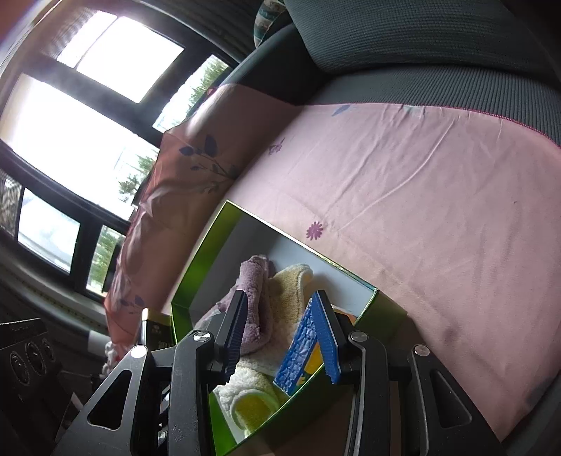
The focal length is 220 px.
The photo places the tissue pack @ (298, 354) at a depth of 0.135 meters.
The distance between the camera and the towels @ (256, 302) comes out to 0.184 meters.
The camera sees the point at (346, 357) at a depth of 0.071 meters.
The distance from the camera to the point at (305, 416) is 0.122 meters.
Of the point at (196, 146) and the point at (423, 289), the one nearer the lens is the point at (423, 289).
